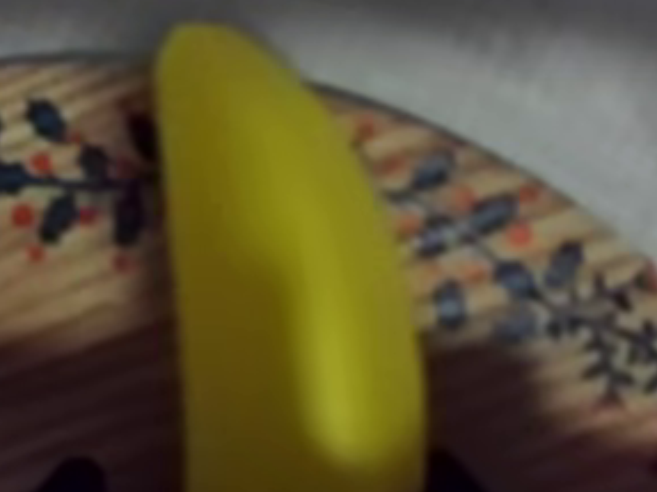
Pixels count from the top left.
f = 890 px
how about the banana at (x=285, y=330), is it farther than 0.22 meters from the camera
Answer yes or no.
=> no
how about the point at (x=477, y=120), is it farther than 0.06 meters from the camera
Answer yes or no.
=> yes
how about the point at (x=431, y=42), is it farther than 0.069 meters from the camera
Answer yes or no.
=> yes
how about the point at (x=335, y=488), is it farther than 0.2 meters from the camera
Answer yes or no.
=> no
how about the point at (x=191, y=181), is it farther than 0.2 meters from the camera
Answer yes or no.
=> no
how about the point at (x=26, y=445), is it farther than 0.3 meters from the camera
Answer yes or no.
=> no
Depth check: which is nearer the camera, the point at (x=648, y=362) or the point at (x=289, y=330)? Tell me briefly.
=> Going with the point at (x=289, y=330).
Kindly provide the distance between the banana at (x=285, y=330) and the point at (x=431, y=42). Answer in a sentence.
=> It comes to 0.060 meters.
